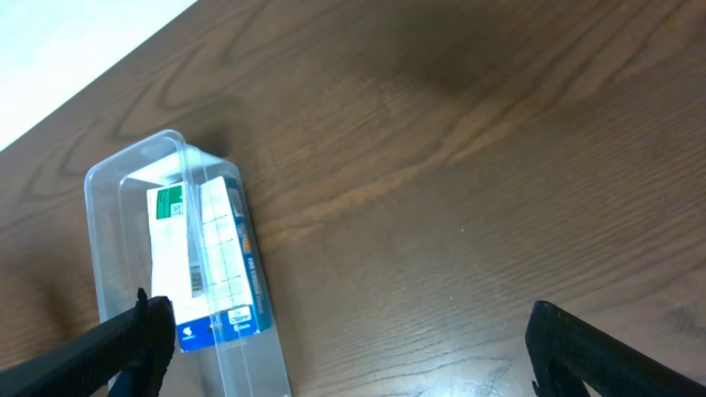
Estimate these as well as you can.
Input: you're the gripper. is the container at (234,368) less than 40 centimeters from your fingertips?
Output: Yes.
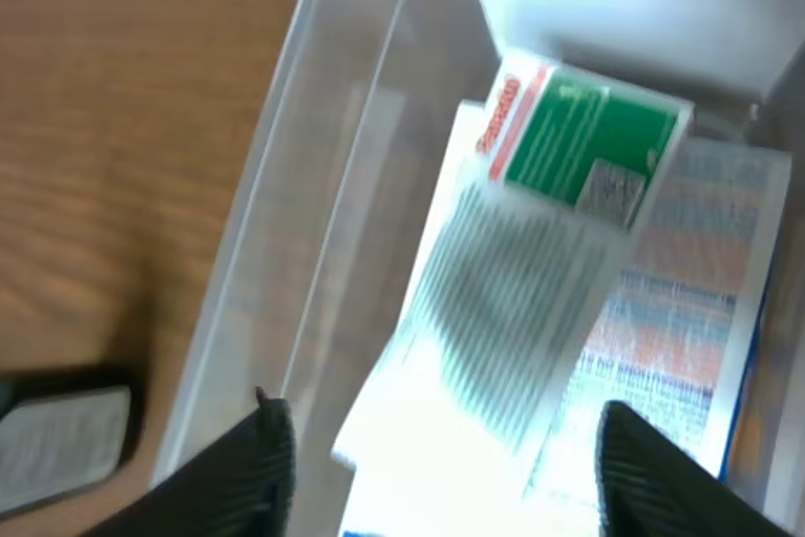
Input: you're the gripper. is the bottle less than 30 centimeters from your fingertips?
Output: Yes.
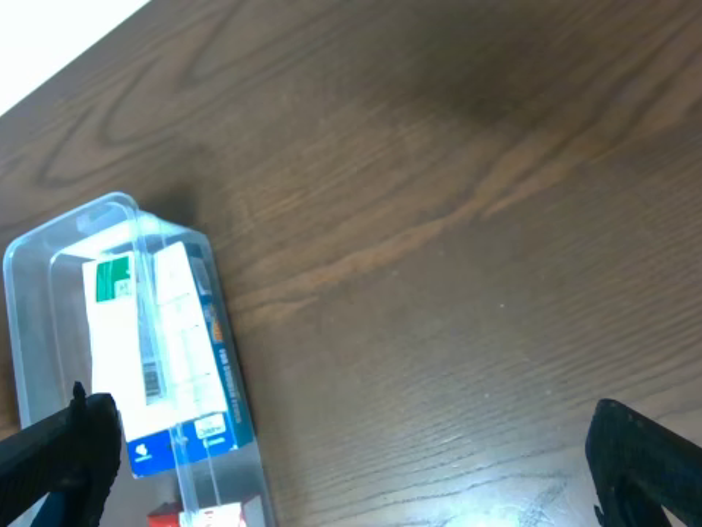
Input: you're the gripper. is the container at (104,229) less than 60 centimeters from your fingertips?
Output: Yes.
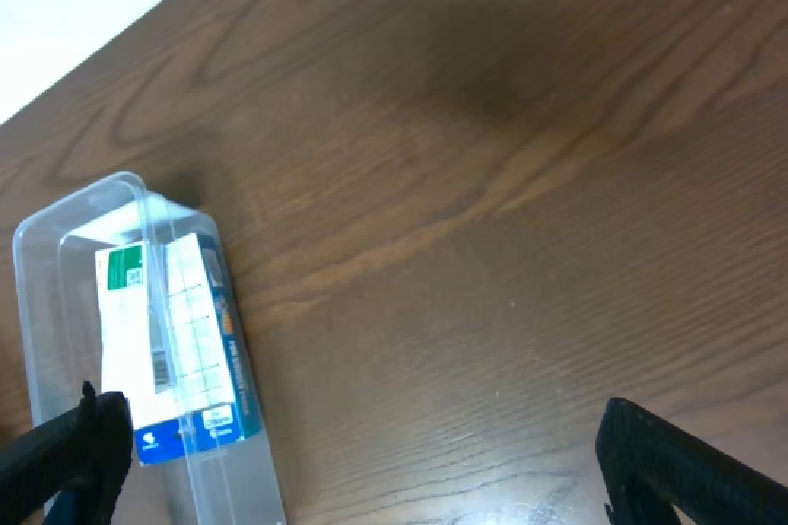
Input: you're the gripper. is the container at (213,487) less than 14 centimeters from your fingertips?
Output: No.
